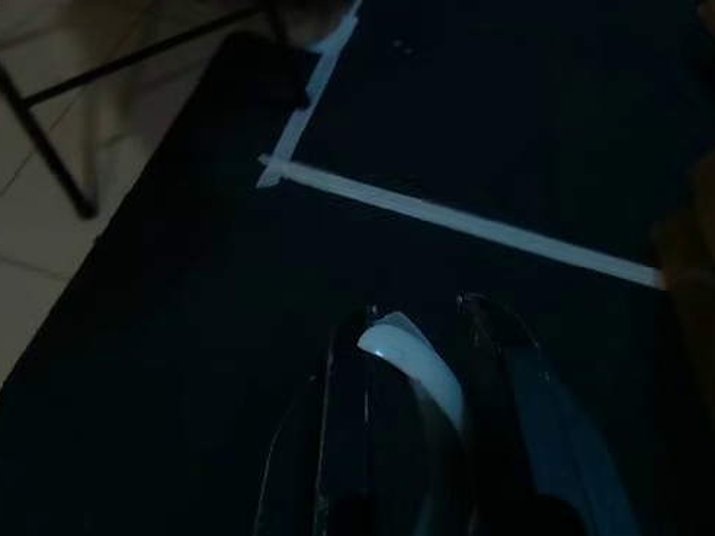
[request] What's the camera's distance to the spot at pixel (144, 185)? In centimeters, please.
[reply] 89.7 centimeters.
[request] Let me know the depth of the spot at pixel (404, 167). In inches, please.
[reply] 36.9 inches.
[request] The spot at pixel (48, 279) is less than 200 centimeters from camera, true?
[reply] Yes.
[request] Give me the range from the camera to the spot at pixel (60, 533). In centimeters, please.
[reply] 67.1 centimeters.
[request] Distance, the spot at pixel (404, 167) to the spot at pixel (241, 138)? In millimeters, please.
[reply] 266 millimeters.
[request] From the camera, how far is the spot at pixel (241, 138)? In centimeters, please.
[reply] 94.9 centimeters.
